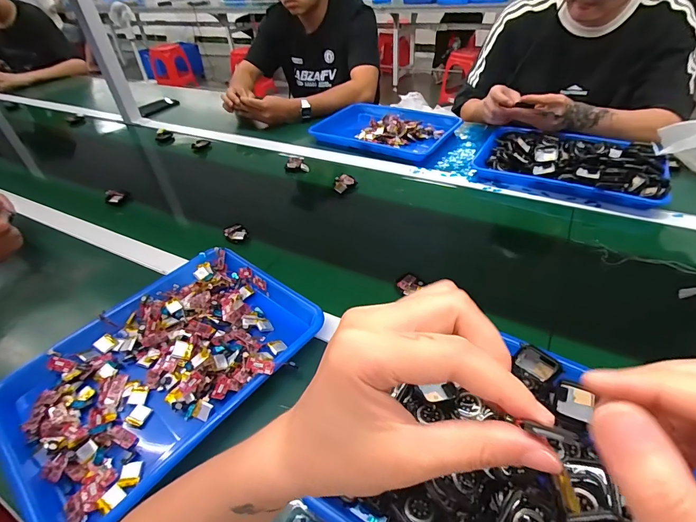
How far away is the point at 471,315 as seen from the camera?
0.500ft

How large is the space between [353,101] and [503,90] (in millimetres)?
465

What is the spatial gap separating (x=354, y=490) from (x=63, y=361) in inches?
19.19

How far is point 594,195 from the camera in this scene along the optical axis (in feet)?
2.090

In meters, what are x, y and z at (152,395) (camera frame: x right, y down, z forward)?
(-0.229, 0.158, 0.437)

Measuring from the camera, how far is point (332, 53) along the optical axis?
124.6 cm

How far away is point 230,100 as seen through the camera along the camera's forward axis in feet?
3.414

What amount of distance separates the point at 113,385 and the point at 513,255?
1006mm

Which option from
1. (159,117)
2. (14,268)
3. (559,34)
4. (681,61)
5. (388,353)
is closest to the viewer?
(388,353)

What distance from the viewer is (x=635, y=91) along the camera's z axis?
830mm

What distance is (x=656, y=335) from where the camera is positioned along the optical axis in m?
1.482

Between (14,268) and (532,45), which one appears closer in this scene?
(14,268)

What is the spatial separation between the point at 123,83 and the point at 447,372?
55.61 inches

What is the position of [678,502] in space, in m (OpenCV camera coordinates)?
(0.091, 0.067, 0.103)

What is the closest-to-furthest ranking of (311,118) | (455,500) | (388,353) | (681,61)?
(388,353) < (455,500) < (681,61) < (311,118)

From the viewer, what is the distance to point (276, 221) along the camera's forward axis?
1.473 metres

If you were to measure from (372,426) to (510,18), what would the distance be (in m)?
1.101

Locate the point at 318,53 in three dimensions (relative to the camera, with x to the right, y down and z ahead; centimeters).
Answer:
(-10.4, -74.5, 133.4)

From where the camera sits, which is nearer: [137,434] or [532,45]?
[137,434]

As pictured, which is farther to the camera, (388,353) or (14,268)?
(14,268)

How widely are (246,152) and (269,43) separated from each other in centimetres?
48.3

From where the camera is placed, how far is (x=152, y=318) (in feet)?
1.647

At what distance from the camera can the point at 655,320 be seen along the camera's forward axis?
147.7 centimetres
